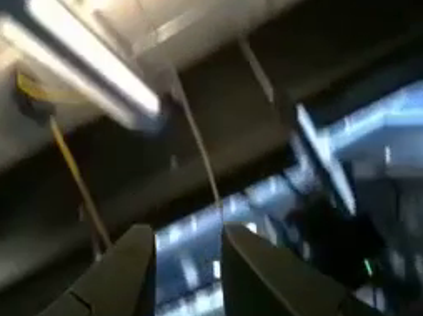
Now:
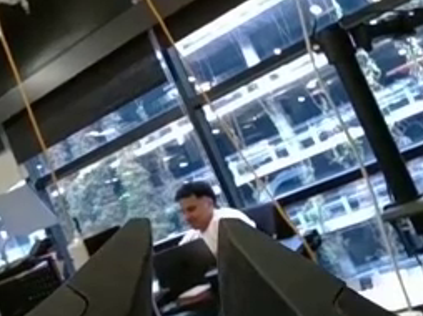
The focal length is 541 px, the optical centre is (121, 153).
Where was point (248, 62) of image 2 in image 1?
[189, 280]
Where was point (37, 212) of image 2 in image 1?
out of view
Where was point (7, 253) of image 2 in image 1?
out of view
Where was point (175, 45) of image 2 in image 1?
hidden
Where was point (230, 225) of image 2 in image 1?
on the gripper
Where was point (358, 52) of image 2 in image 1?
hidden
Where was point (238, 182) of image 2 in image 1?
out of view
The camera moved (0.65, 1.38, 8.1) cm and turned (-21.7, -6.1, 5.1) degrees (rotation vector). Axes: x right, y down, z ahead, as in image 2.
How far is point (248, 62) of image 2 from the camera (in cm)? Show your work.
Match in image 1: (189, 280)
Lens distortion: small
Corrected for the turn = (189, 280) rotated by (21.7, 6.1, -5.1) degrees = (250, 64)
Parallax in x = 250 - 248 = 2 px, too small to triangulate
Depth by eye ≈ 323.8 cm
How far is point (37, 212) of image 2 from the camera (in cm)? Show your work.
Match in image 1: out of view, so can't triangulate
Depth by eye ≈ 350.7 cm
